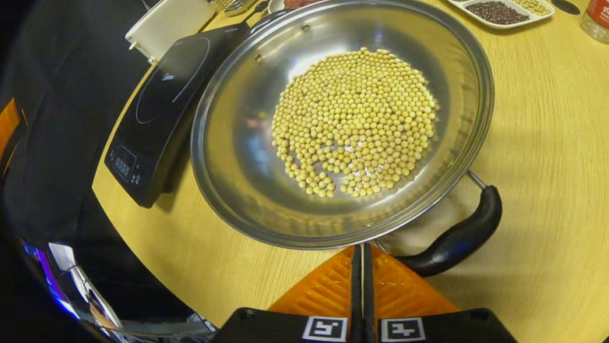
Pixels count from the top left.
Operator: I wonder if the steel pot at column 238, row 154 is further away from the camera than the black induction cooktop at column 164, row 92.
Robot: No.
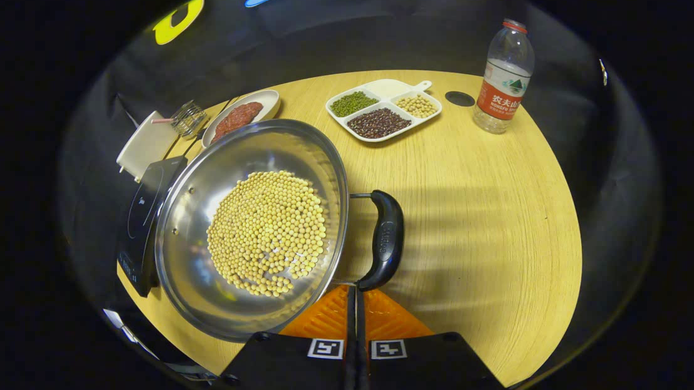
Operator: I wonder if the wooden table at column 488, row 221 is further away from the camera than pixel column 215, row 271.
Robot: No.
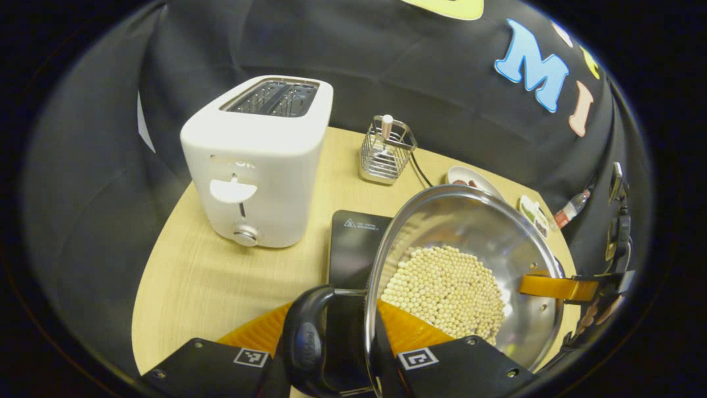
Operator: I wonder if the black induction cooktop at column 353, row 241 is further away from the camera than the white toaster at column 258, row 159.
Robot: Yes.
